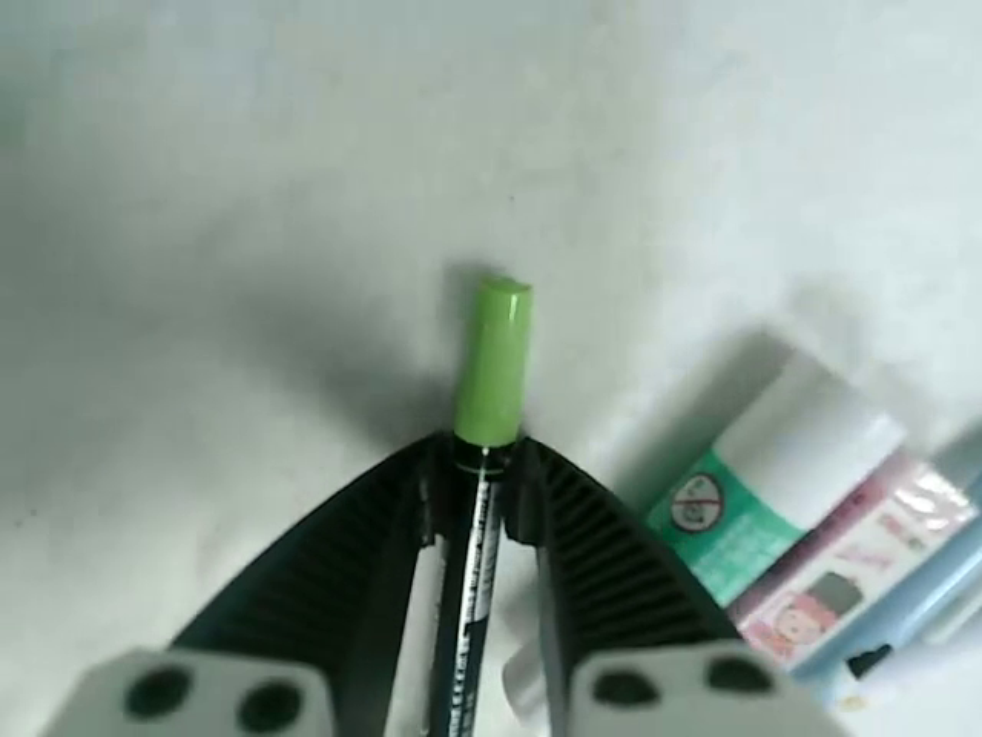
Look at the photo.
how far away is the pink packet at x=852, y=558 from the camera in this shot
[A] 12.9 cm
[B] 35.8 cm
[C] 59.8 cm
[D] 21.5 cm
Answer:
A
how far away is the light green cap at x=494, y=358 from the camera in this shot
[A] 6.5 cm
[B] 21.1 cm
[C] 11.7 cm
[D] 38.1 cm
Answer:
C
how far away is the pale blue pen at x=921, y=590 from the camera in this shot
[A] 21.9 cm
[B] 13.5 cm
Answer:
B
